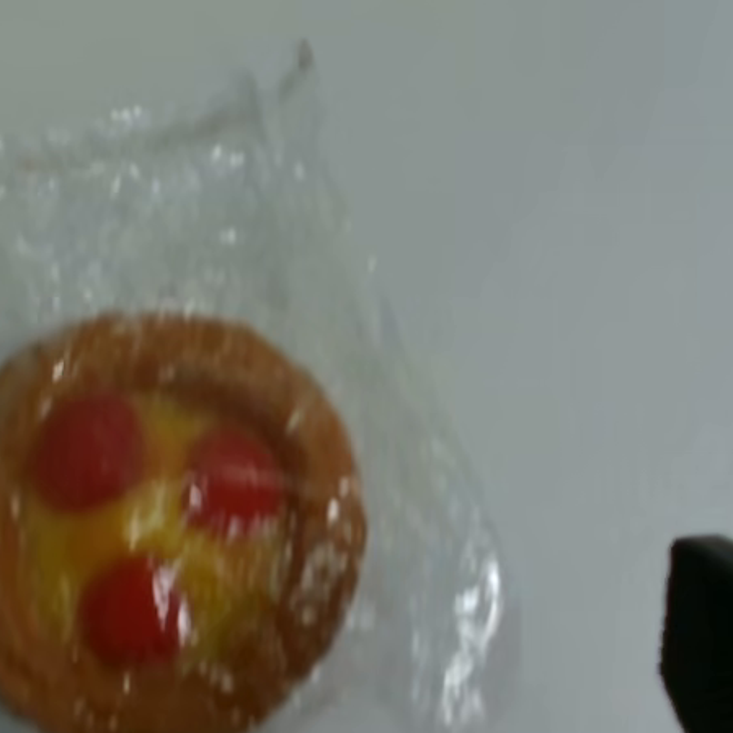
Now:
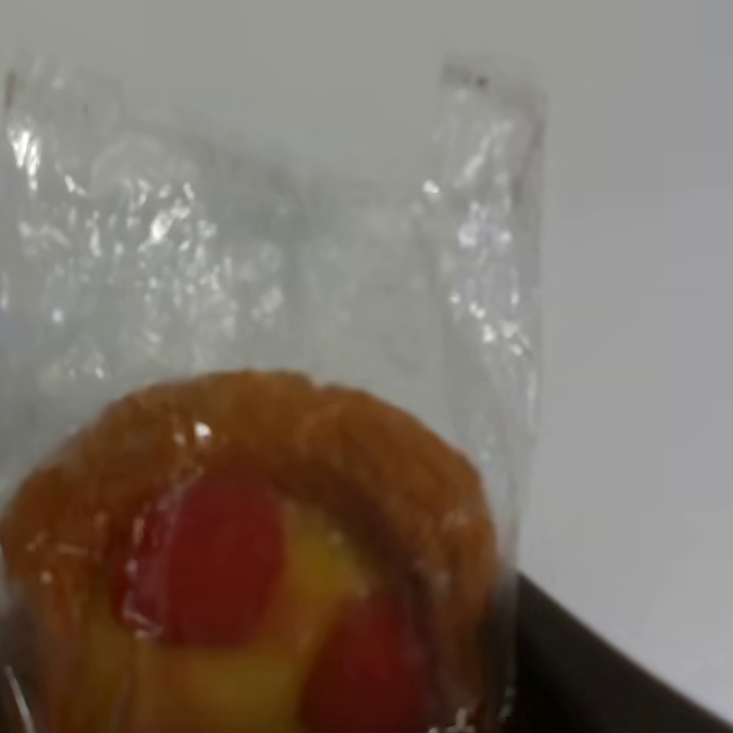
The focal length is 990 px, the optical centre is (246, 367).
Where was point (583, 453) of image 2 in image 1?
[437, 362]
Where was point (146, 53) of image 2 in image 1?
[66, 80]
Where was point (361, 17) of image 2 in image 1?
[237, 35]
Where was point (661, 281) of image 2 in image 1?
[493, 222]
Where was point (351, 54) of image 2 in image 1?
[231, 66]
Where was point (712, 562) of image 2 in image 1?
[544, 437]
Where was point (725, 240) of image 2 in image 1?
[543, 185]
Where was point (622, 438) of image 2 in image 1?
[467, 348]
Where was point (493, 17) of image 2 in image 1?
[345, 25]
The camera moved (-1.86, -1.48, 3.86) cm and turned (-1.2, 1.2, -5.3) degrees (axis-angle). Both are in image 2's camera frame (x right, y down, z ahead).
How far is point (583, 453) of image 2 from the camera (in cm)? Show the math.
Same point in image 1: (437, 362)
Lens distortion: small
Corrected for the turn = (437, 362) rotated by (1.2, -1.2, 5.3) degrees = (416, 358)
Disparity in x = 416 - 583 = -167 px
Pixels from centre = 416 - 246 = 170 px
Depth = (focal length · move right - pixels from centre · move ahead) / disparity = (990 · (-1.86) - 170 · 3.86) / (-167) = (-1841.4 - 656.2) / (-167) = -2497.6 / (-167) = 15.0 cm
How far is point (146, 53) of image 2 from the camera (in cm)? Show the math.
Same point in image 1: (66, 80)
Lens distortion: small
Corrected for the turn = (66, 80) rotated by (1.2, -1.2, 5.3) degrees = (72, 40)
Disparity in x = 72 - 146 = -74 px
Pixels from centre = 72 - 246 = -174 px
Depth = (focal length · move right - pixels from centre · move ahead) / disparity = (990 · (-1.86) - (-174) · 3.86) / (-74) = (-1841.4 - (-671.64)) / (-74) = -1169.76 / (-74) = 15.8 cm
